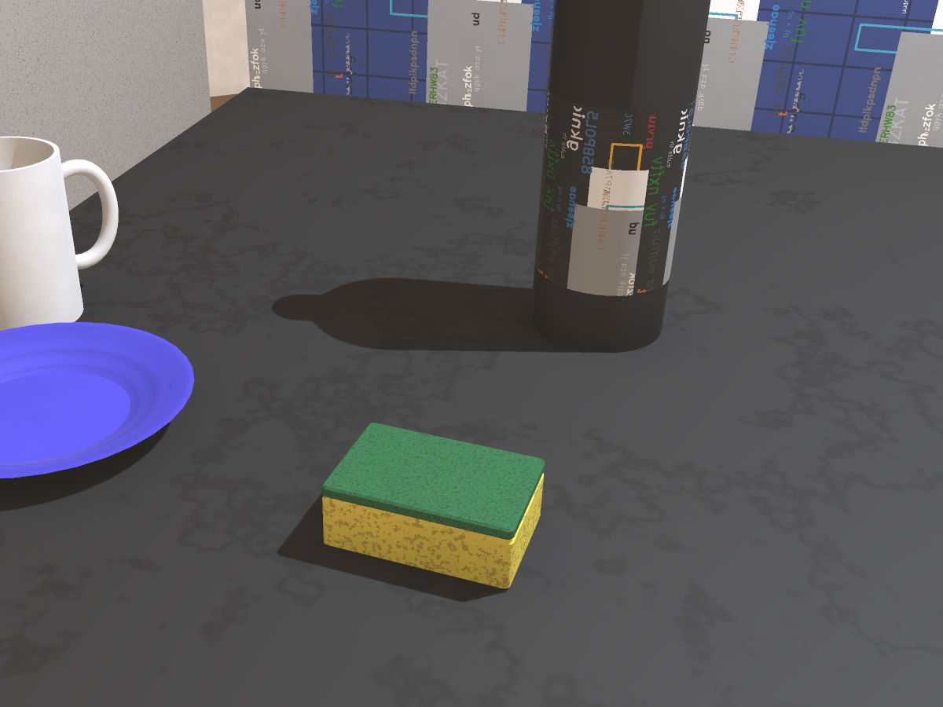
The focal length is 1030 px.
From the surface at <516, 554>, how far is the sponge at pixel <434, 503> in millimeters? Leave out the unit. 43
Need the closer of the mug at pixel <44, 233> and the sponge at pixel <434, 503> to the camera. sponge
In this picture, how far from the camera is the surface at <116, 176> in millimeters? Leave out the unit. 1002
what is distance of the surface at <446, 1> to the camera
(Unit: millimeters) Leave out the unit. 1136
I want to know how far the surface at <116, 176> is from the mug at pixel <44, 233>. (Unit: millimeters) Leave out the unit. 408
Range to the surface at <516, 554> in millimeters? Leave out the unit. 454
